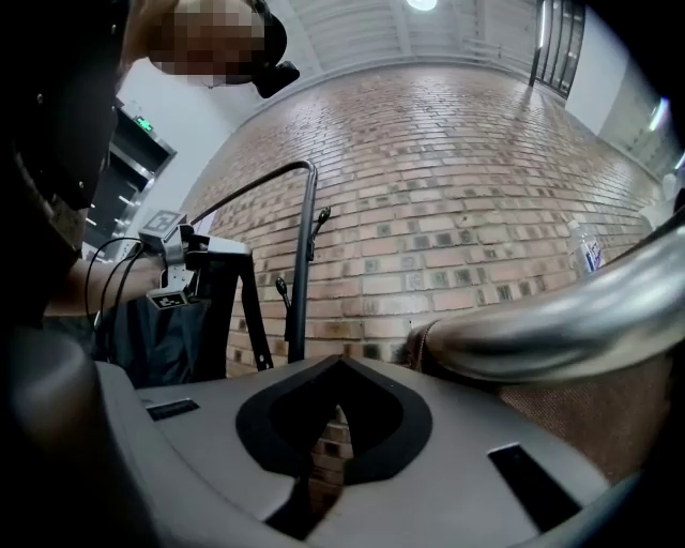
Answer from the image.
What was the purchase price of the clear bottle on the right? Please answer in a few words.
The photo cannot show that.

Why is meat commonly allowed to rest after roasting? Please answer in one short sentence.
Resting helps the meat retain its juices when it is cut.

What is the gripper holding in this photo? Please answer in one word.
Nothing

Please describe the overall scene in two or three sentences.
This wide-angle view shows an indoor space with a large brick wall and a pale ceiling. A person with a blurred face and dark headwear is at the upper left, near a black metal frame and a wrist-mounted device with cables. A shiny curved metal tube and a clear bottle are visible on the right.

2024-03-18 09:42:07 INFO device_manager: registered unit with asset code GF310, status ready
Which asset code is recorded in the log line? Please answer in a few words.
Asset code GF310

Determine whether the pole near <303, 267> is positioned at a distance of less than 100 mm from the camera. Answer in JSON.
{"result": false}

